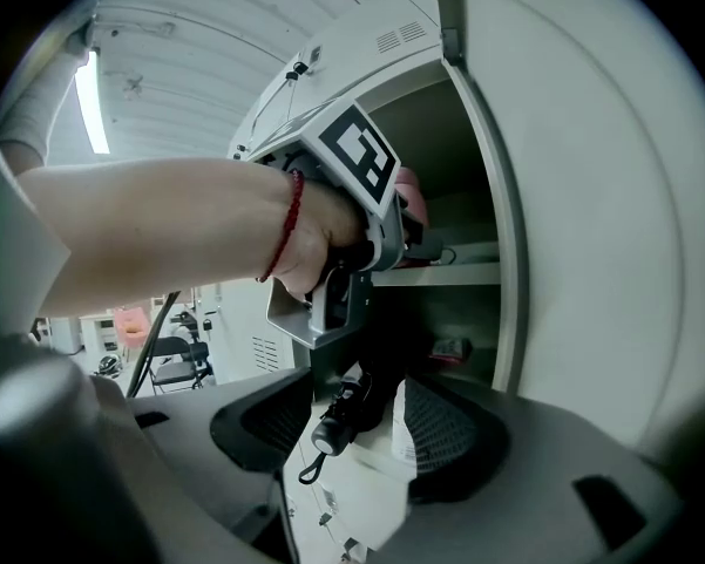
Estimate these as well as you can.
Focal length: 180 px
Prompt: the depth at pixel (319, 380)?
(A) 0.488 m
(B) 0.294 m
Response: B

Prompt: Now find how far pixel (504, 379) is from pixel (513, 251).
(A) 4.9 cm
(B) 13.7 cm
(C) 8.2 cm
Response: C

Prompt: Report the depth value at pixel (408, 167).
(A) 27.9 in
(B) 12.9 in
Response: B

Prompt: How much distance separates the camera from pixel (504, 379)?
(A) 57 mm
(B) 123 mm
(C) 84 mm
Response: C

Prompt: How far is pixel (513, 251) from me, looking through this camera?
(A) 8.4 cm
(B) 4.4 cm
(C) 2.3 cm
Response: A

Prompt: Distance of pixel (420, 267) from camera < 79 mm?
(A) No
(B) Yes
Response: A

